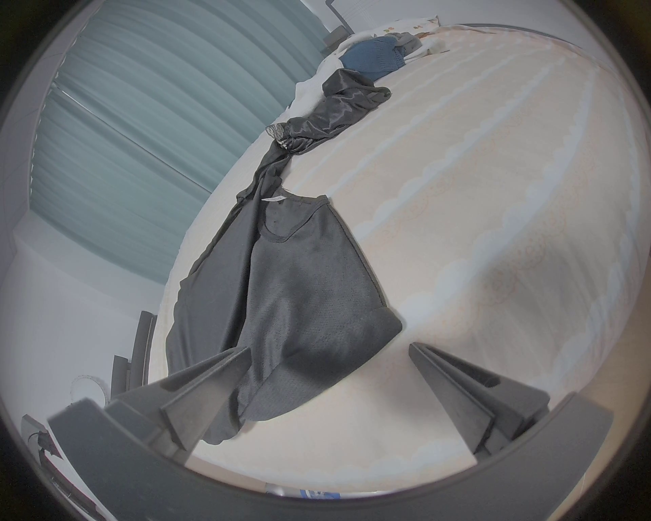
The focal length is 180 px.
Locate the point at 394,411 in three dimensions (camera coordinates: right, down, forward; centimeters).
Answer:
(3.8, 8.2, 7.3)

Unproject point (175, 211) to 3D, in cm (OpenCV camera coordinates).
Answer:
(-148.9, -49.5, 138.7)

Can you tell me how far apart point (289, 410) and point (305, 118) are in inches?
15.55

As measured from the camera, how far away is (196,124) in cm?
96.6

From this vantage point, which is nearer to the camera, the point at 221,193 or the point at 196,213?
the point at 221,193

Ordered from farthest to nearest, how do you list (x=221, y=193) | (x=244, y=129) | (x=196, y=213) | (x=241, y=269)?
(x=196, y=213) > (x=244, y=129) > (x=221, y=193) > (x=241, y=269)

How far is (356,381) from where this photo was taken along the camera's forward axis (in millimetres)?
93

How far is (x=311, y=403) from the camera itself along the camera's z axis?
0.335ft

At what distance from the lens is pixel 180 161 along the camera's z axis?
1110 millimetres

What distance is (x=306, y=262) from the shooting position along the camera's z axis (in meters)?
0.158

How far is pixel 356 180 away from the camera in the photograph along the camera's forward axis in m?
0.172

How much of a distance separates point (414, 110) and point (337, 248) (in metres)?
0.210

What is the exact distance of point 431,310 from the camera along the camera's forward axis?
0.283 feet

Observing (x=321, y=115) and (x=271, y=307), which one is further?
(x=321, y=115)

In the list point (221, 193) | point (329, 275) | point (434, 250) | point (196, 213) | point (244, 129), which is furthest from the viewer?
point (196, 213)

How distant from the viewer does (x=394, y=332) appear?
0.293ft

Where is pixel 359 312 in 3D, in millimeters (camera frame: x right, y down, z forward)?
(22, 33, 107)

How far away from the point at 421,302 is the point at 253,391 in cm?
13.8

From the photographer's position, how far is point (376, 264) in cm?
12.0

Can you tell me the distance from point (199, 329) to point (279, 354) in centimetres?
25.1

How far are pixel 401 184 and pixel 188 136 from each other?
1.735 meters

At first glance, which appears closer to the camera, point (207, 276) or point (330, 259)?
point (330, 259)

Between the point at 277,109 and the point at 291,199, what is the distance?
1.465 m
